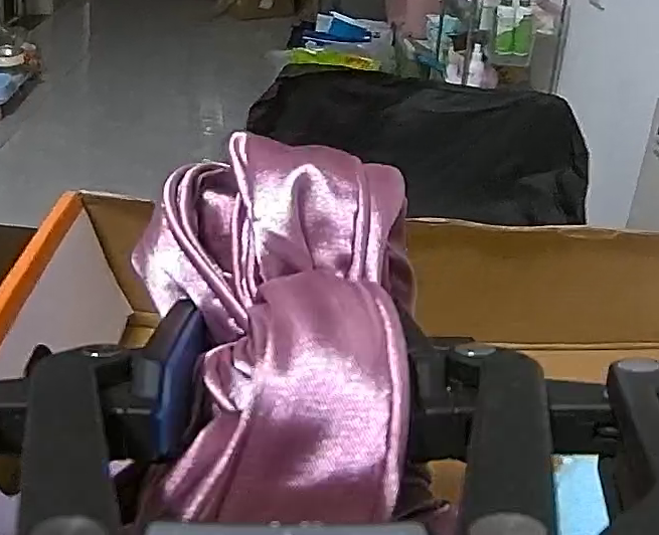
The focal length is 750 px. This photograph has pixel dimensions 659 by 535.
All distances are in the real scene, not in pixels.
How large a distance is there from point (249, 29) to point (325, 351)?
375.8 centimetres

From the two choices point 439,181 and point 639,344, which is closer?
point 639,344

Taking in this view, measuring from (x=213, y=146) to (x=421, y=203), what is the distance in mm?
1459

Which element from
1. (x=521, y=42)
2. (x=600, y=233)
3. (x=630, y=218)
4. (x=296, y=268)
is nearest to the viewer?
(x=296, y=268)

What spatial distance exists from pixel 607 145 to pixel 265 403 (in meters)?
1.604

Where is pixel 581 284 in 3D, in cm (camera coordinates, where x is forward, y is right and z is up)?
(35.1, 12.1, -1.1)

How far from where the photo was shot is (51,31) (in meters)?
3.434

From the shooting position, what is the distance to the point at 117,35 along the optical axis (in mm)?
3447

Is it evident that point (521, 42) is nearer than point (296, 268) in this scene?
No

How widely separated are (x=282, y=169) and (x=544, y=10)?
1.750 meters

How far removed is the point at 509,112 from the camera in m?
1.039

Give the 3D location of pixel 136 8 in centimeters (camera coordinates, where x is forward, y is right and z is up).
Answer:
(388.1, -106.8, 140.9)

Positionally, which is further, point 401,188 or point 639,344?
point 639,344

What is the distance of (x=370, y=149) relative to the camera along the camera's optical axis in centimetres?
108.8

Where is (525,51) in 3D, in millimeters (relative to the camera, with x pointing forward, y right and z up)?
(1701, 473, 501)

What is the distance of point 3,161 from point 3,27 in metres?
1.306

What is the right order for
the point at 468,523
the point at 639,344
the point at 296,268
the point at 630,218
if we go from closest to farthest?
the point at 468,523, the point at 296,268, the point at 639,344, the point at 630,218

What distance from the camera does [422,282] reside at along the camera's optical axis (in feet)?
1.143

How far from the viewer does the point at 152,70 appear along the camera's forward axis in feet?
9.901

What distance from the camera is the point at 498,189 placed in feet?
3.518

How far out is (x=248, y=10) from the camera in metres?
3.828

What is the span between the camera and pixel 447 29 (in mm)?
2055

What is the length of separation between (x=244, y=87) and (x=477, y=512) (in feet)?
9.770
